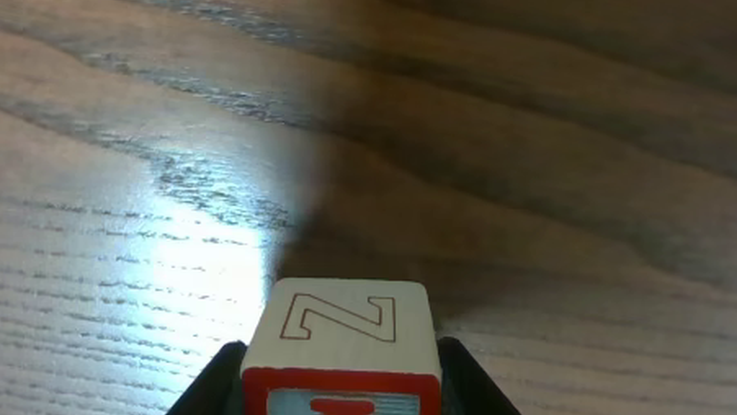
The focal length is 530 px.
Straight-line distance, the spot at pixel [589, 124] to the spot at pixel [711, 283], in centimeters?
4.1 cm.
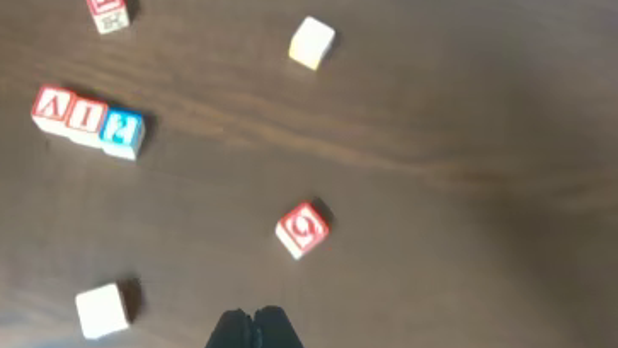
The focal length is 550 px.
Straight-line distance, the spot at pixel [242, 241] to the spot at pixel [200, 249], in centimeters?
3.6 cm.
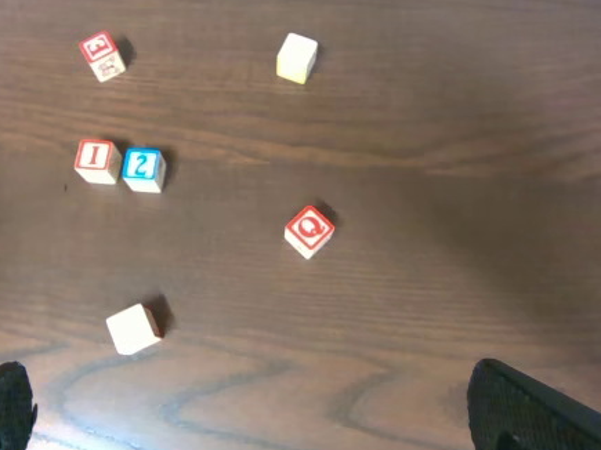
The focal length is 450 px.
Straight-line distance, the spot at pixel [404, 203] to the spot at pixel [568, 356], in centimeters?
17.9 cm.
